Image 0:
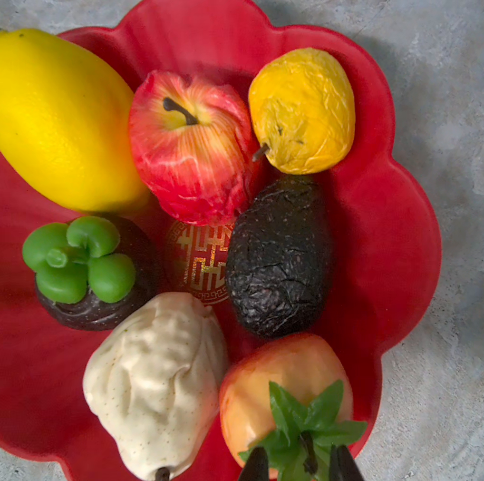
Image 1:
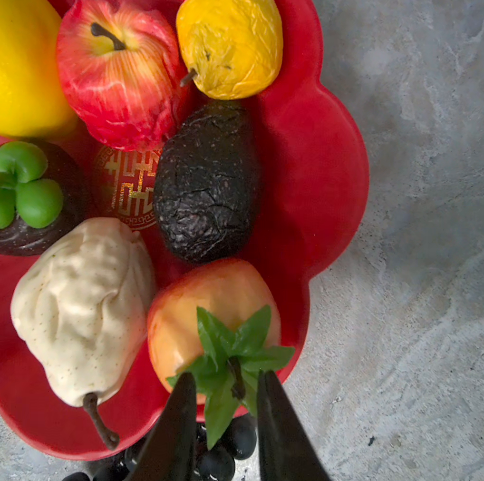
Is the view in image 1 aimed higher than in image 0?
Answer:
no
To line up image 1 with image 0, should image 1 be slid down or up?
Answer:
down
